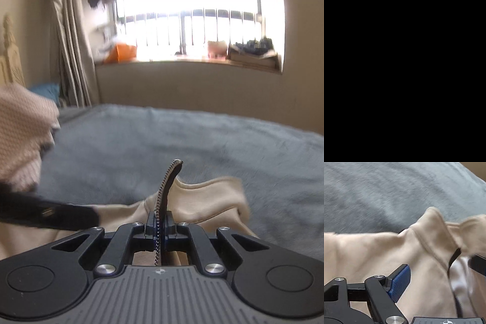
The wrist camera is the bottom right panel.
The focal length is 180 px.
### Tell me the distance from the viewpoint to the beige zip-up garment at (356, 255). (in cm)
roughly 19.2 cm

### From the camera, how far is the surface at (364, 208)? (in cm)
roughly 25.8 cm

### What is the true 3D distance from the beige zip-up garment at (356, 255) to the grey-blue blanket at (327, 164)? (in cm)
roughly 16.5 cm

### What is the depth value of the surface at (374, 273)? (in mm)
roughly 203 mm

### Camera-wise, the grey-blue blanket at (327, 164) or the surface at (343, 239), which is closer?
the surface at (343, 239)

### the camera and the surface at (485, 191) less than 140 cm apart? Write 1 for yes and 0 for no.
1

